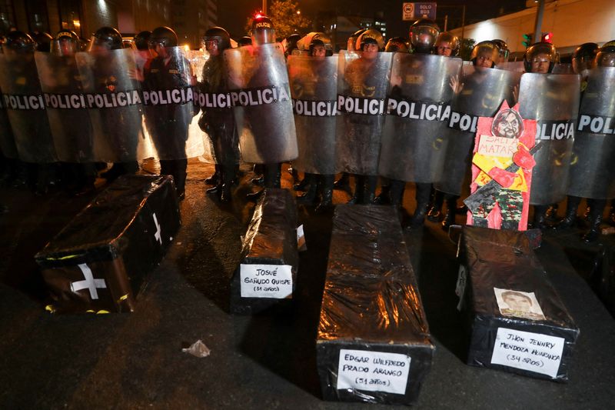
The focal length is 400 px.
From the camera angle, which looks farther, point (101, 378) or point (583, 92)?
point (583, 92)

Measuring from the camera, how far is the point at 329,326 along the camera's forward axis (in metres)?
2.20

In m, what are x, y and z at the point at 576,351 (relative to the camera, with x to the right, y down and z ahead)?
(1.84, 1.01, 2.74)

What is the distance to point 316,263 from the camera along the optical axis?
153 inches

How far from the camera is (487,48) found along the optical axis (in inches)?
152

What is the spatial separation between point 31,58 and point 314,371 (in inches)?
208

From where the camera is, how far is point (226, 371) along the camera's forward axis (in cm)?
250

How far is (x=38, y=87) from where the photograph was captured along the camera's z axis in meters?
5.22

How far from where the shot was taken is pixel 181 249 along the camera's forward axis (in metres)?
4.13

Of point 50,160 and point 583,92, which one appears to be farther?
point 50,160

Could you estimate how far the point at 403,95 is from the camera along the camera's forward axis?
4.26 meters

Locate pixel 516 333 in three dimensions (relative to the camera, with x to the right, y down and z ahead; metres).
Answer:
(1.24, 0.76, 2.37)

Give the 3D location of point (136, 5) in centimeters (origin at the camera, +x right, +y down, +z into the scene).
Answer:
(-909, -1058, 2120)

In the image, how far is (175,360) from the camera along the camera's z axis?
259 cm

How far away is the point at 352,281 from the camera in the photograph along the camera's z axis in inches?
104

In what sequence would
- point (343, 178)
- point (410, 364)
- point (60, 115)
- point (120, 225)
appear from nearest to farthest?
point (410, 364), point (120, 225), point (60, 115), point (343, 178)

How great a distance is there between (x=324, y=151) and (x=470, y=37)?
3528 centimetres

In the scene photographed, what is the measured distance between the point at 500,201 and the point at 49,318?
4.00 meters

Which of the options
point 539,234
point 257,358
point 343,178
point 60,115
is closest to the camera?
point 257,358

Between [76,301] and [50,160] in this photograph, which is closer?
[76,301]

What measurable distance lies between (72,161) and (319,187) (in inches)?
134

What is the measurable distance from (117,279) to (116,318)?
31 centimetres

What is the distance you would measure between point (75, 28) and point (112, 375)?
18.4 meters
